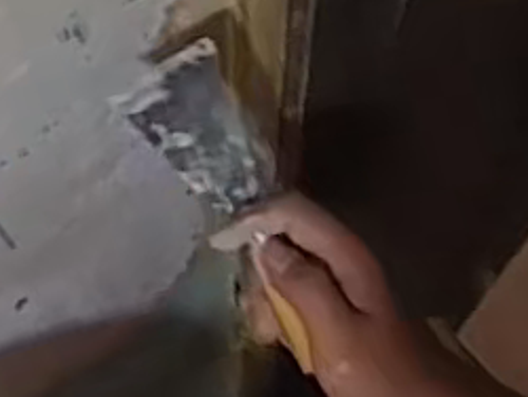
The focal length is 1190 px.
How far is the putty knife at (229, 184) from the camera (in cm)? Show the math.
Opposite edges: (122, 94), (313, 371)
True size across the line of sight: about 15.9 cm
Size in pixels = sqrt((313 - 122)^2 + (371 - 94)^2) = 336 px
Distance = focal length * true size / size in pixels = 1190 * 15.9 / 336 = 56.3 cm
